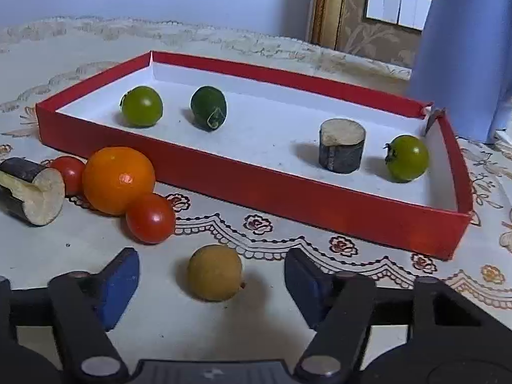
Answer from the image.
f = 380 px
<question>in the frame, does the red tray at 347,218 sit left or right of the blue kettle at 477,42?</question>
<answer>left</answer>
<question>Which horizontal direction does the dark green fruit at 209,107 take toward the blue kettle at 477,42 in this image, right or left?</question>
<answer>right</answer>
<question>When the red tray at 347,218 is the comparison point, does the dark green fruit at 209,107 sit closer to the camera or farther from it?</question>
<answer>farther</answer>
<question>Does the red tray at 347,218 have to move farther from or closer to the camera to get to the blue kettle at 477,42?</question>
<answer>farther</answer>
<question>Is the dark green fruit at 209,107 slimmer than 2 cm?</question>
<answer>no</answer>
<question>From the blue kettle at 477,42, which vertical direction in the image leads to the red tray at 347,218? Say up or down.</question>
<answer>down</answer>
